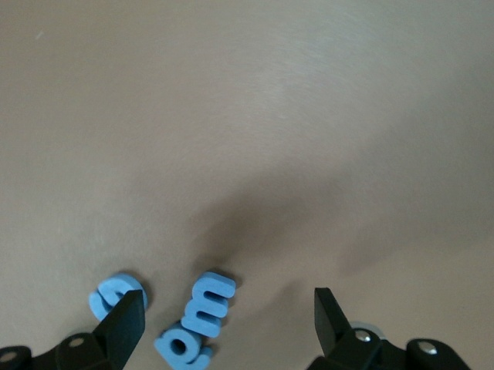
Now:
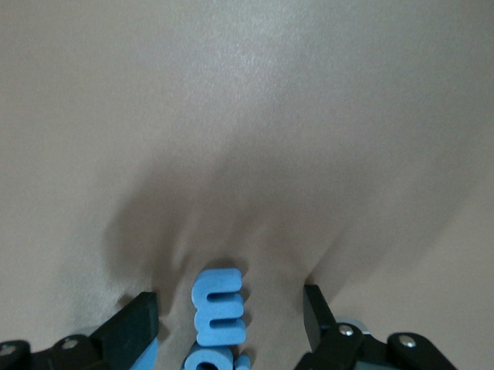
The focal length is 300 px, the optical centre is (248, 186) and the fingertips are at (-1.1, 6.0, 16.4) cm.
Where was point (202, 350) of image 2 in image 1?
[181, 330]
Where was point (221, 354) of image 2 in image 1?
[194, 339]
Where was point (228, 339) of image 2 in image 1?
[204, 330]
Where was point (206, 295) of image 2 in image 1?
[204, 291]
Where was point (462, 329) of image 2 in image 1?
out of view
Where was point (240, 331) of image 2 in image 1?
[216, 328]
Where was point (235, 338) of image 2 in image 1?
[210, 331]
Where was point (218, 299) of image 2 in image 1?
[211, 298]
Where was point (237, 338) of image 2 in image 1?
[211, 332]
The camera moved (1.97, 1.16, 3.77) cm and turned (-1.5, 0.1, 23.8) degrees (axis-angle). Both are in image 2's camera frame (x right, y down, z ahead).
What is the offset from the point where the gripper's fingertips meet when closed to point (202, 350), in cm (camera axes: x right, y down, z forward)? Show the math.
Same point in image 1: (181, 330)
Lens distortion: small
Corrected for the turn = (181, 330) rotated by (1.5, -0.1, -23.8) degrees = (243, 335)
Disparity in x = 243 - 202 = 41 px
Pixels from centre = 243 - 248 = -5 px
Depth = (focal length · move right - pixels from centre · move ahead) / disparity = (300 · 1.97 - (-5) · 3.77) / 41 = (591 - (-18.85)) / 41 = 609.85 / 41 = 14.9 cm
Right of the camera ≈ -2.3 cm
Down from the camera ≈ 8.3 cm
From the fingertips = (right, down, depth) - fingertips = (-2.3, 8.3, 14.9) - (-1.1, 6.0, 16.4) = (-1.2, 2.3, -1.5) cm
If I closed now, would that point be between the fingertips? no
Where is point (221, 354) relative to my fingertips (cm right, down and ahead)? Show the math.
Same point in image 1: (194, 339)
Lens distortion: small
Corrected for the turn = (194, 339) rotated by (1.5, -0.1, -23.8) degrees = (258, 338)
Disparity in x = 258 - 221 = 37 px
Pixels from centre = 258 - 248 = 10 px
Depth = (focal length · move right - pixels from centre · move ahead) / disparity = (300 · 1.97 - 10 · 3.77) / 37 = (591 - 37.7) / 37 = 553.3 / 37 = 15.0 cm
Right of the camera ≈ -1.3 cm
Down from the camera ≈ 8.6 cm
From the fingertips = (right, down, depth) - fingertips = (-1.3, 8.6, 15.0) - (-1.1, 6.0, 16.4) = (-0.2, 2.6, -1.4) cm
If I closed now, would that point be between the fingertips? no
